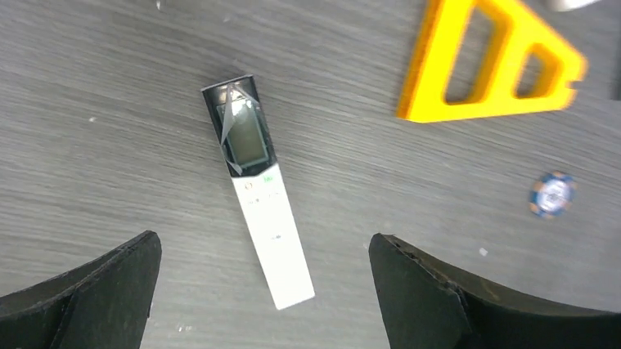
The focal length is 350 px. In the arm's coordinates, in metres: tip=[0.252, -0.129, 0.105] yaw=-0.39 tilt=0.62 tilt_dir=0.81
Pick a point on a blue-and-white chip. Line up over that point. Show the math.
Blue-and-white chip: pixel (551, 198)
Going straight down, the gripper lands at: (245, 196)
Error right in the picture: about 0.265 m
Error up in the picture: about -0.028 m
Picture right, in the arm's axes = (cos(yaw), sin(yaw)) = (cos(-0.39), sin(-0.39)) = (0.925, -0.380)
Picture up, in the arm's axes = (-sin(yaw), cos(yaw)) = (0.380, 0.925)
Move = error right * picture right + error up * picture up = 0.265 * (0.925, -0.380) + (-0.028) * (0.380, 0.925) = (0.234, -0.127) m
Target = tip + move = (0.252, -0.129) + (0.234, -0.127) = (0.486, -0.256) m
Distance to move = sqrt(0.234^2 + (-0.127)^2) = 0.266 m
Already lined up (within 0.02 m)? 0.266 >= 0.02, so no
